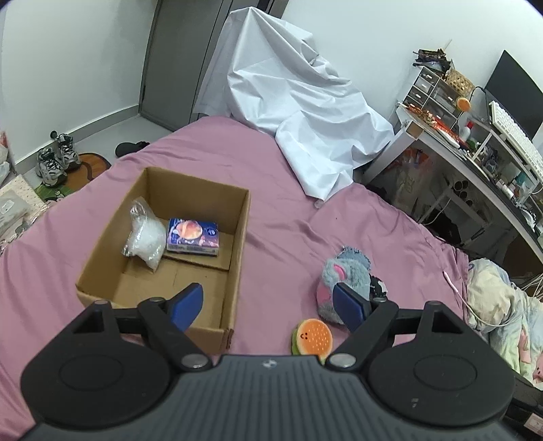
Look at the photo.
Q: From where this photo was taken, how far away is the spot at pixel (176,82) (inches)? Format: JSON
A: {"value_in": 47.6}
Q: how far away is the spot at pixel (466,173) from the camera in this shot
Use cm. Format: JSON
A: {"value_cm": 53.4}
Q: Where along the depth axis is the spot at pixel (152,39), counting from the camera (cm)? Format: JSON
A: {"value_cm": 108.8}
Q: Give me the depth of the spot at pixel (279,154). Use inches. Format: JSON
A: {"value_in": 24.0}
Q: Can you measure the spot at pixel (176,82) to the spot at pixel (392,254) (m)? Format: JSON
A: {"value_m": 1.386}
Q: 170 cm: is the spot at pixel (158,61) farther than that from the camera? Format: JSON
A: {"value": false}
